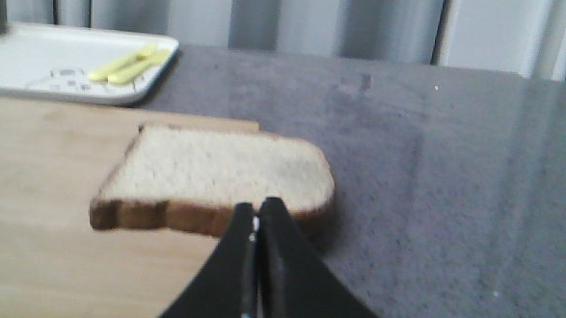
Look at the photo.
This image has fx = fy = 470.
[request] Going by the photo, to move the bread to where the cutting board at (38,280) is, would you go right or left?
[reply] left
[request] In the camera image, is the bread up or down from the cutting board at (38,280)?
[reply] up
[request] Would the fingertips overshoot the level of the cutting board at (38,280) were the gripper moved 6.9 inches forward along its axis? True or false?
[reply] true
